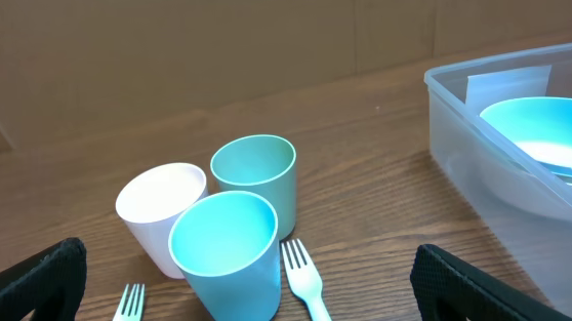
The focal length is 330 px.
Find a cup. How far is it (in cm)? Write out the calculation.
Position in the image: (159, 194)
Opposite edges: (145, 251), (172, 163)
Apparent span = √((172 − 145)² + (251 − 163)²) = 92 px
True span ≈ 7.8 cm
Distance = focal length × true span ÷ apparent span = 330 × 7.8 ÷ 92 = 28.0 cm
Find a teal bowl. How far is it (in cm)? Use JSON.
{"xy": [536, 120], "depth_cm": 33.0}
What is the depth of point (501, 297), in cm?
6.4
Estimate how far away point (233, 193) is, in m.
0.253
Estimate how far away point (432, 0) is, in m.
0.562
